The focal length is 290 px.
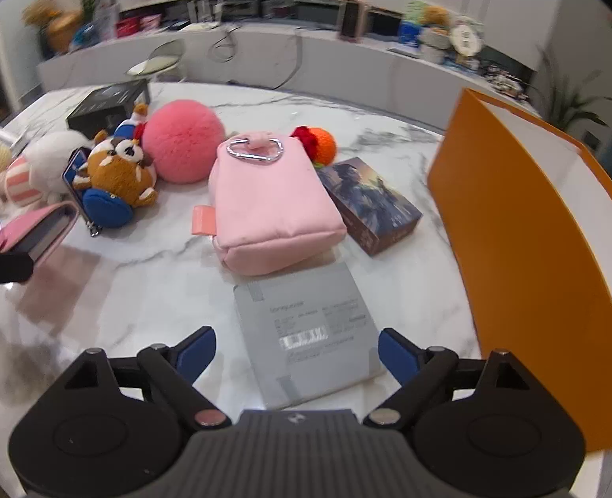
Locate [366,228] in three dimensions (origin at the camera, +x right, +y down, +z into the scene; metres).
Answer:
(0.045, -0.015, 0.219)

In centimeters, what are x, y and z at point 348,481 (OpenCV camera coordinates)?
(0.7, 3.7, 3.7)

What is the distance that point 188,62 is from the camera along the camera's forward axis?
3.901ft

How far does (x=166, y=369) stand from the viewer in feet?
0.23

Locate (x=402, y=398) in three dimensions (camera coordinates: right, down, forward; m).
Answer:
(0.023, 0.035, 0.061)

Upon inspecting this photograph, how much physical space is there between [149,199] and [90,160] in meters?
0.07

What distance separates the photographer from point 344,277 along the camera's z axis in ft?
0.66

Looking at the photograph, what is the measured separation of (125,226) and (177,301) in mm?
100

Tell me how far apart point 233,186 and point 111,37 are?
6.398 ft

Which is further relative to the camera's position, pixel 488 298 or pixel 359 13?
pixel 359 13

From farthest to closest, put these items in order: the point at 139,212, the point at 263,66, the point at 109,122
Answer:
the point at 263,66 → the point at 109,122 → the point at 139,212

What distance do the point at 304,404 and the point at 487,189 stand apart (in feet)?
0.66

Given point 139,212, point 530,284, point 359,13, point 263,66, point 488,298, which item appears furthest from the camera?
point 263,66

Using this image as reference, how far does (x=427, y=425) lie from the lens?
0.165 feet

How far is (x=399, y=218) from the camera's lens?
0.744 ft

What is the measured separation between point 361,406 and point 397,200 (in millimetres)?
164

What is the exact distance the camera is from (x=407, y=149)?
1.144 ft

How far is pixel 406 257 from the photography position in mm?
237

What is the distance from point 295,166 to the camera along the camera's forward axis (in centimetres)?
22.2

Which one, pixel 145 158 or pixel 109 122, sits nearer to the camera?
pixel 145 158

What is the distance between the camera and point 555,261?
0.13 metres

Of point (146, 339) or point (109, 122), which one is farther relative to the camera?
point (109, 122)

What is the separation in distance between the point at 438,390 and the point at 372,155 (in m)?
0.30
